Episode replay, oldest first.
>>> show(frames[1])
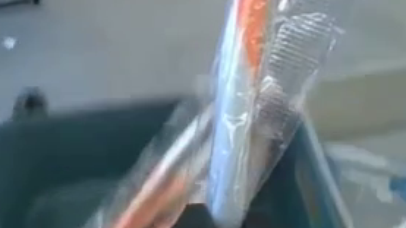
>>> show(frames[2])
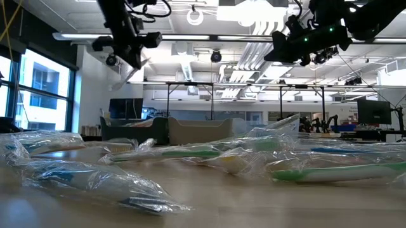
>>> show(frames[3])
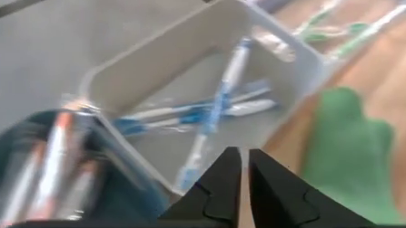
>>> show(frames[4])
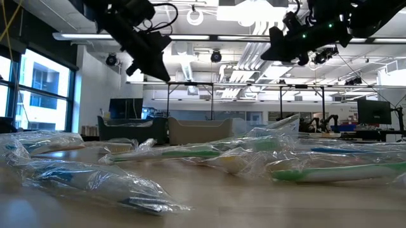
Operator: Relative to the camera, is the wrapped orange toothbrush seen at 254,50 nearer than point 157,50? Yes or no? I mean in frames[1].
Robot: Yes
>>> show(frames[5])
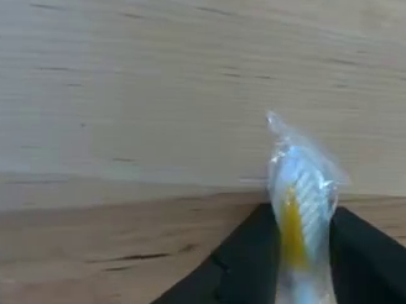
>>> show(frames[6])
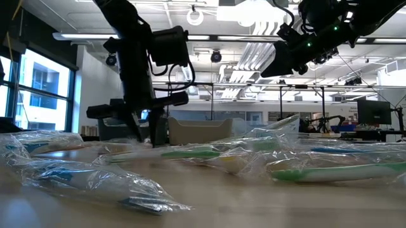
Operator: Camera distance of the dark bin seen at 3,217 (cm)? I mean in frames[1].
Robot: About 28.7 centimeters
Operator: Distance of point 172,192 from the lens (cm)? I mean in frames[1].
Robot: About 29.1 centimeters
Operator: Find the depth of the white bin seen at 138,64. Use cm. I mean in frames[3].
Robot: About 28.4 centimeters
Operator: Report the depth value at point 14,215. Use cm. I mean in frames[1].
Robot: About 29.7 centimeters
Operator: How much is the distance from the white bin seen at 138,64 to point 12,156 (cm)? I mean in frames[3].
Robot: About 12.8 centimeters
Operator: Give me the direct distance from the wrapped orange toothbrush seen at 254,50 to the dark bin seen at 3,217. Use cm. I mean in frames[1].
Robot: About 23.9 centimeters
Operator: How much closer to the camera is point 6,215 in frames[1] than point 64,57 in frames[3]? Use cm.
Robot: 112.0 centimeters
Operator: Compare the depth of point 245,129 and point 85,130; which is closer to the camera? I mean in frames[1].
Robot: Point 245,129
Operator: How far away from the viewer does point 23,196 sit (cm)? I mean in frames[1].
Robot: About 30.6 centimeters
